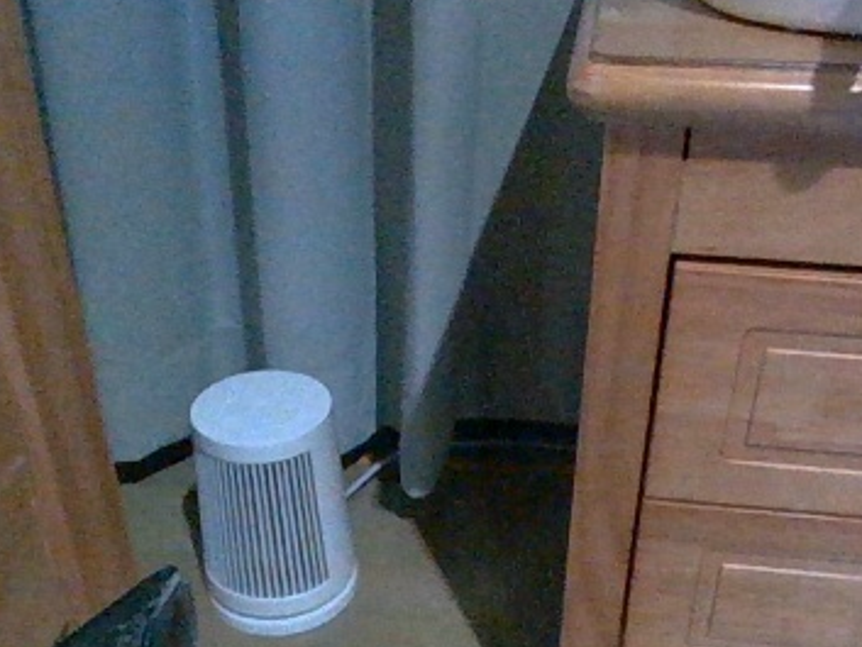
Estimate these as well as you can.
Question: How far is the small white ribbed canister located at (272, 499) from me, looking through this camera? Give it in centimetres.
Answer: 78.0 cm

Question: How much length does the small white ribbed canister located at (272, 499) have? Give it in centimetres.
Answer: 22.4 cm

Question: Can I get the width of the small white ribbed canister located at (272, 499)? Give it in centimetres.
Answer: 12.0 cm

